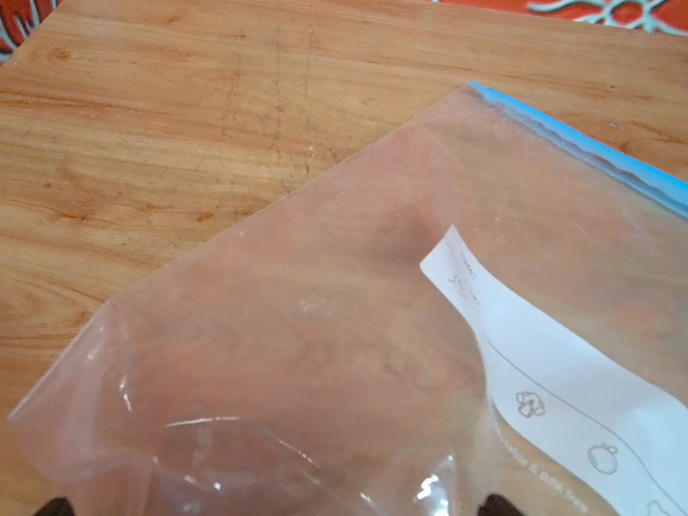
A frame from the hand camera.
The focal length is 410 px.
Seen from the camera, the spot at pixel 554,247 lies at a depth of 245 mm.
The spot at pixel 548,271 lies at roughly 234 mm from the camera.
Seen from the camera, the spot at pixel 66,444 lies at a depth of 142 mm.
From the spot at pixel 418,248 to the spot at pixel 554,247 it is 74 mm.
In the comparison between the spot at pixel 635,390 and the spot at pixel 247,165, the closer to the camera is the spot at pixel 635,390.
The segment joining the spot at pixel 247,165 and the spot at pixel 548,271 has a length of 173 mm.
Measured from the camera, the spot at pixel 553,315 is 219 mm away.
